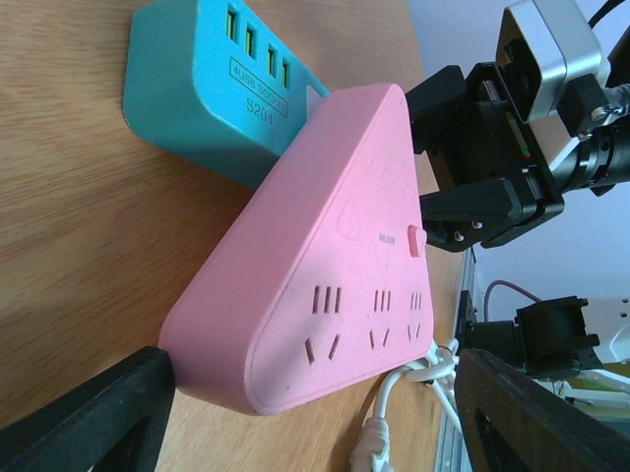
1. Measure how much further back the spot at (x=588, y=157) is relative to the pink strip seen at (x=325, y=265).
Relative to the pink strip seen at (x=325, y=265), the spot at (x=588, y=157) is further back by 4.6 in.
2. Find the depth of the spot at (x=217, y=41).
In camera coordinates, the spot at (x=217, y=41) has a depth of 4.5 in.
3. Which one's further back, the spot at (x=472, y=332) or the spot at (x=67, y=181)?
Out of the spot at (x=472, y=332) and the spot at (x=67, y=181), the one further from the camera is the spot at (x=472, y=332).
